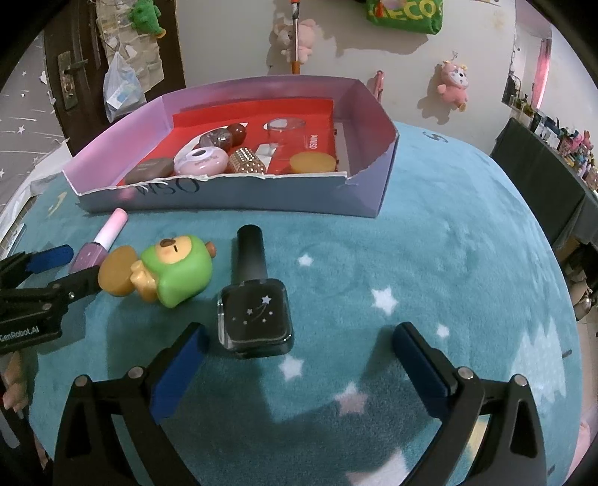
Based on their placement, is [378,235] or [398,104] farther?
[398,104]

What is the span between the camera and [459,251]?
144mm

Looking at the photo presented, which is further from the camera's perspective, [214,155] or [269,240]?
[214,155]

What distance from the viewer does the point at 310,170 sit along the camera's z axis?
0.168m

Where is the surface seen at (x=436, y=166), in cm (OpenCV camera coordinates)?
(16.1, -11.0, 22.0)

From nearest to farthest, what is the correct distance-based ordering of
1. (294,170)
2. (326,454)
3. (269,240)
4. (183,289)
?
(326,454), (183,289), (269,240), (294,170)

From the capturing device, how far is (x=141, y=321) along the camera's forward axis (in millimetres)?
114

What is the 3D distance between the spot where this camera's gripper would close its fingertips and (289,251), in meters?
0.046

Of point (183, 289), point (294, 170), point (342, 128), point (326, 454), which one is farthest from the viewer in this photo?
point (342, 128)

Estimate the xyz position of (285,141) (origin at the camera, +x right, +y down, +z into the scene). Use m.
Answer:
(-0.017, -0.136, 0.238)

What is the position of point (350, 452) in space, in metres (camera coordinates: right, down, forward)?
(0.023, 0.089, 0.076)

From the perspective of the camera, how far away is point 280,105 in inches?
10.71

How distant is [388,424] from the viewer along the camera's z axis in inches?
3.26

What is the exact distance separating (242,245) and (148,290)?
6.0cm

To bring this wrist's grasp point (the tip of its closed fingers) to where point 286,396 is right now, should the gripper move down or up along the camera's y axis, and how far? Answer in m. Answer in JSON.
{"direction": "down", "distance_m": 0.028}

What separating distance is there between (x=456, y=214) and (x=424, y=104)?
43.22 inches

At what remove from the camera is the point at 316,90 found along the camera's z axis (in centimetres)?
25.4

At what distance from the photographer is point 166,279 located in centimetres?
9.9

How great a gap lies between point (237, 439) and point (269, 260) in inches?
4.11

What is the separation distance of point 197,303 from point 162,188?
0.089m

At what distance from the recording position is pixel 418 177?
0.201 m

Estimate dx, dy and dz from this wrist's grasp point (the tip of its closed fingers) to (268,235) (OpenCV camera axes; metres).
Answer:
(-0.022, -0.053, 0.025)

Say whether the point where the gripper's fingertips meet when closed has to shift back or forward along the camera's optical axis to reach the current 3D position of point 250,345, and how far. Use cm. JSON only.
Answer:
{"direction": "back", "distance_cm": 3.6}

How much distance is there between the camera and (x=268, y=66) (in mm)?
836

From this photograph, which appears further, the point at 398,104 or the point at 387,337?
the point at 398,104

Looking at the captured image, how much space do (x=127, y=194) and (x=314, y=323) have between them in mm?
176

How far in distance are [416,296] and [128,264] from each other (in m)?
0.186
